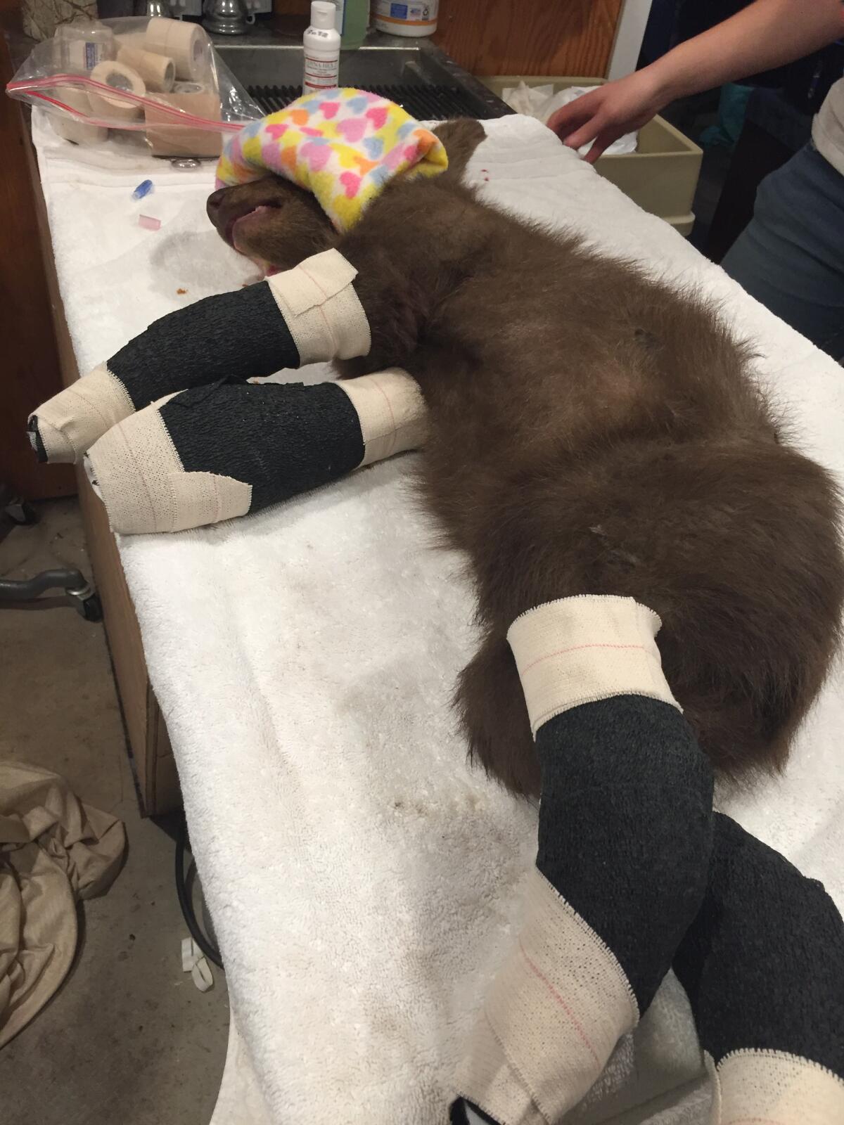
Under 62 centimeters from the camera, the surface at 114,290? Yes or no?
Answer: No.
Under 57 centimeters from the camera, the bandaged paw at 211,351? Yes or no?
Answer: No.
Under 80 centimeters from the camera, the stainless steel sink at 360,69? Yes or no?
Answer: No.
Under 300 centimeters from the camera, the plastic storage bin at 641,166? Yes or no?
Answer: Yes.
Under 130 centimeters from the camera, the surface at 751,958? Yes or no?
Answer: Yes.
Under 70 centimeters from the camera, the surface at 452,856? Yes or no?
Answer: No.
